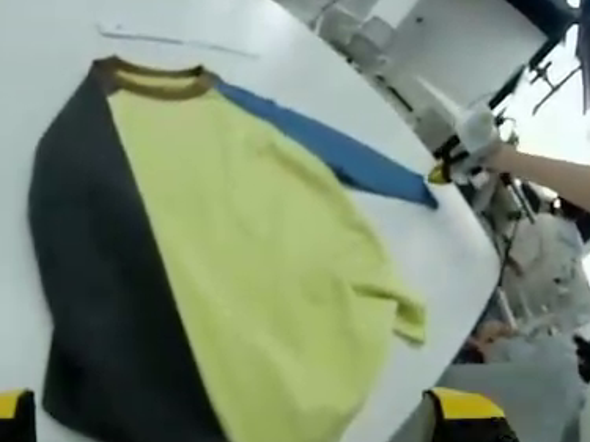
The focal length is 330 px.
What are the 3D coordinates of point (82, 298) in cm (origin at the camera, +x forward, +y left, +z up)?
(15.0, 11.3, -4.0)

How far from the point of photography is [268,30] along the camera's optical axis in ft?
2.390

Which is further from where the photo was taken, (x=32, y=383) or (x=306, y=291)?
(x=306, y=291)

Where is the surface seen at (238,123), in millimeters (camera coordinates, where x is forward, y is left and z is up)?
(363, 60, 111)

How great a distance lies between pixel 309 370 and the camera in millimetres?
217

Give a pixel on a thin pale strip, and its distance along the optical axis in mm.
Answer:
[177,40], 443 mm

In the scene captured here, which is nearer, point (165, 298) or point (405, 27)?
point (165, 298)

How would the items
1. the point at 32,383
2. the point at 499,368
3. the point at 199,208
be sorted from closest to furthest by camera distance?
the point at 32,383 < the point at 199,208 < the point at 499,368

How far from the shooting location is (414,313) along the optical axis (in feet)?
1.086

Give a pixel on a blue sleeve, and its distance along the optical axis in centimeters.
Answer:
[331, 148], 45.9 centimeters

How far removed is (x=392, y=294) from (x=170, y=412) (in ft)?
0.782

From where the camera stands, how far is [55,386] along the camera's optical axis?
0.122m

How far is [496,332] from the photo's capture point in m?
0.870

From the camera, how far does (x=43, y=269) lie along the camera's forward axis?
15.0cm

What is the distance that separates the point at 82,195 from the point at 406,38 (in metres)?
5.329

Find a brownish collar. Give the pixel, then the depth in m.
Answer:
(154,76), 0.338 m

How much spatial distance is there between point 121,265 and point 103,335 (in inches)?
1.74

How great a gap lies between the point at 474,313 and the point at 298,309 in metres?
0.356

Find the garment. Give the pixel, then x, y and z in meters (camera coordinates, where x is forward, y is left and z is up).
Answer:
(183, 277), at (0.199, 0.070, -0.035)

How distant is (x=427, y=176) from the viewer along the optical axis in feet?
2.178

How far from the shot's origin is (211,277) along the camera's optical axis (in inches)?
8.63
